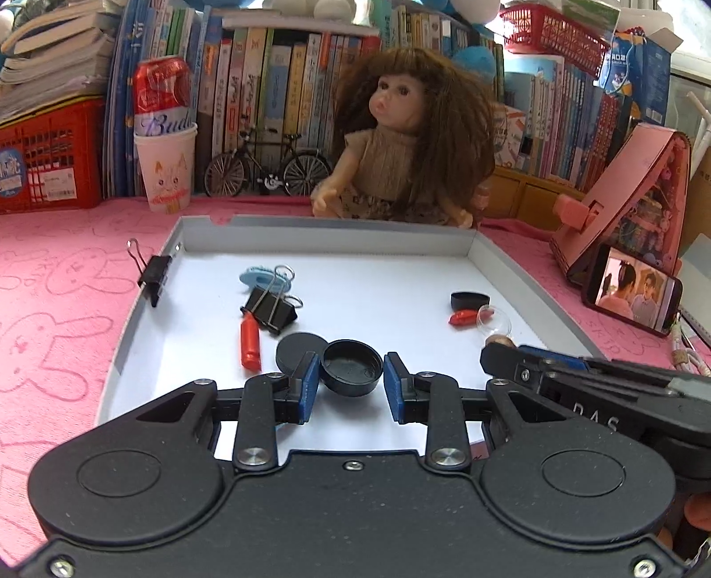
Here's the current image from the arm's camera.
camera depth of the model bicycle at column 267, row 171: 41.4 cm
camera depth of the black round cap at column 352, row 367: 17.0 cm
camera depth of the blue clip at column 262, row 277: 23.4 cm
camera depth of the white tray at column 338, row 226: 30.1 cm
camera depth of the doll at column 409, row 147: 33.9 cm
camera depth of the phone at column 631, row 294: 30.0 cm
